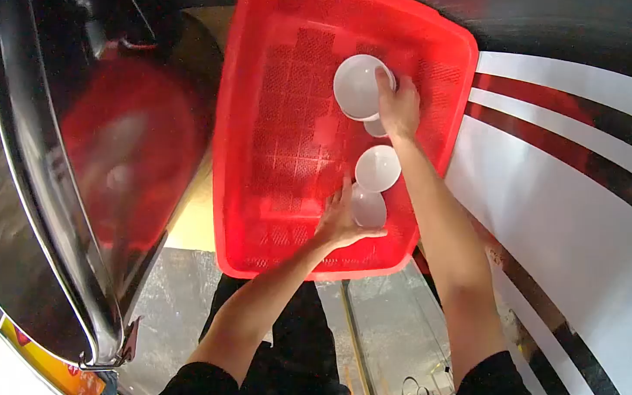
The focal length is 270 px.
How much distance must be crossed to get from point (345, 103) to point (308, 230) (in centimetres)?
30.5

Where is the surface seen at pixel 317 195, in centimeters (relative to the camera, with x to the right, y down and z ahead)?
(0.3, -0.5, 62.7)

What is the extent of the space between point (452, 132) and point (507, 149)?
13.8 centimetres

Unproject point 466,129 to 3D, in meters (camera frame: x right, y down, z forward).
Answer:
(0.282, -0.129, 0.436)

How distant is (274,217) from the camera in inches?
24.34

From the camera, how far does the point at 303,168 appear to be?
595 mm

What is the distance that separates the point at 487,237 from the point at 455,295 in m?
0.141

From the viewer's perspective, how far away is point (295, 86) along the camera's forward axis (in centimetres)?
50.9

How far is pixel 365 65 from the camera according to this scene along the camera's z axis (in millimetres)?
462

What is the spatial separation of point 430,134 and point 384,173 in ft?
0.542

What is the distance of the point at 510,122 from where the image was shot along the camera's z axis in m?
0.326

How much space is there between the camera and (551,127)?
24.1cm

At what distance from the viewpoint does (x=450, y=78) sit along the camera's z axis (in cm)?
41.8

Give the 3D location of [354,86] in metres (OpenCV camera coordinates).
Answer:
(0.073, -0.220, 0.495)

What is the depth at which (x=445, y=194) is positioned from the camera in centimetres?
33.5

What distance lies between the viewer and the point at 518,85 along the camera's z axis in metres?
0.296
